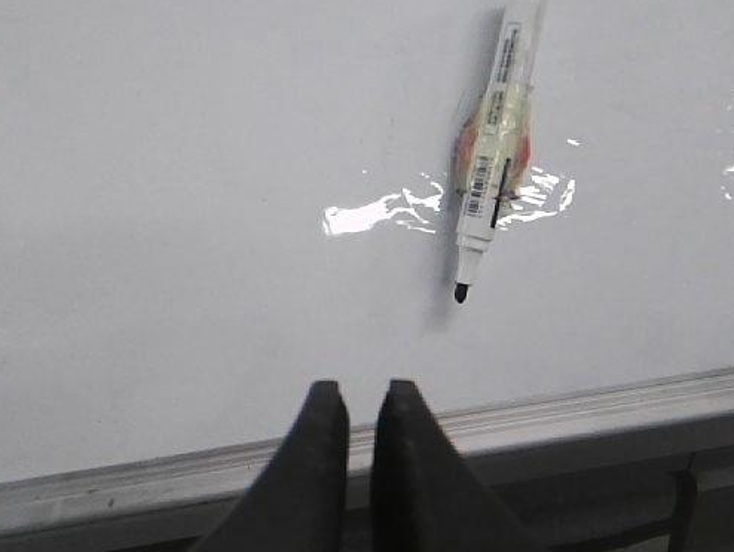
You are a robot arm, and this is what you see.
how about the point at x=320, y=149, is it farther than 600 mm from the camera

no

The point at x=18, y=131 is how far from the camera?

~274 mm

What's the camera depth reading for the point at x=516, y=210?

~302 mm

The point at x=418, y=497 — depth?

~82 mm

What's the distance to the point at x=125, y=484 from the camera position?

~284 mm

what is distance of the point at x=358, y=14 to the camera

~289 mm

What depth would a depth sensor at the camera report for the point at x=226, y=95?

~284 mm

